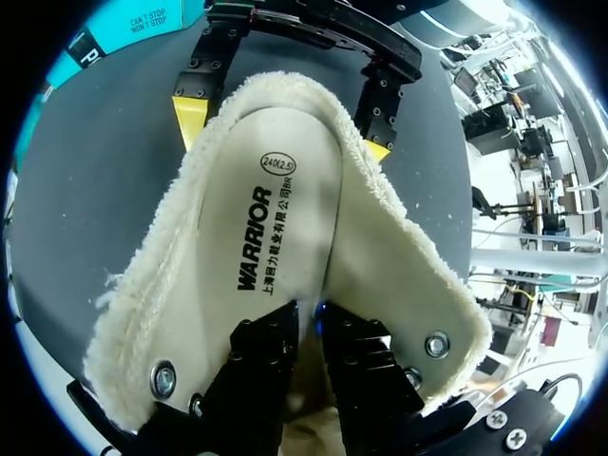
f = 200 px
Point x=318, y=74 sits 129 mm from the camera.
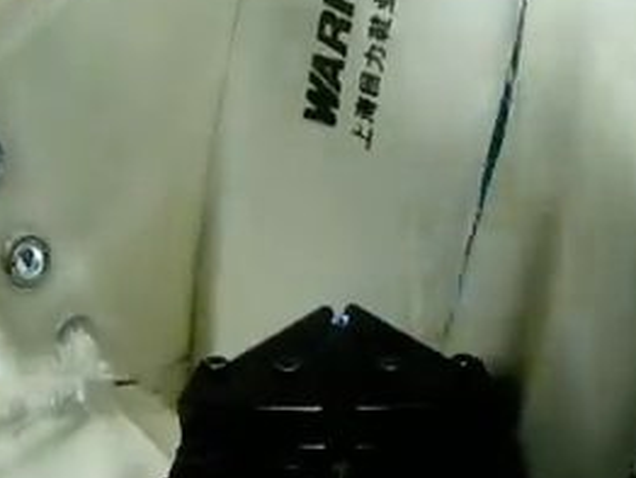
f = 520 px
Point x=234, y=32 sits 107 mm from the camera.
